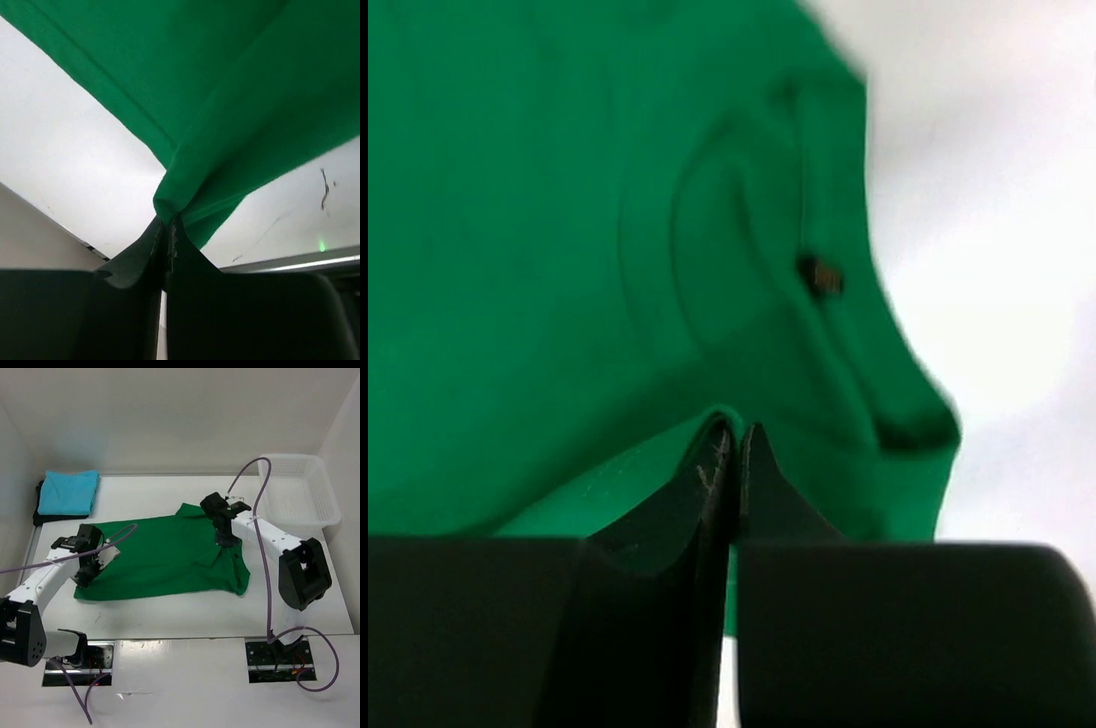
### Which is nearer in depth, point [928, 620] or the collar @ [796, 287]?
Point [928, 620].

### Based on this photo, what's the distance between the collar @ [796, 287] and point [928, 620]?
19.4 centimetres.

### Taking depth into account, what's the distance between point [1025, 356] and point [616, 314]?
17.0 centimetres.

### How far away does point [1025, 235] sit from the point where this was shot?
22.7 centimetres.

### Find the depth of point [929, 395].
24.7 centimetres.

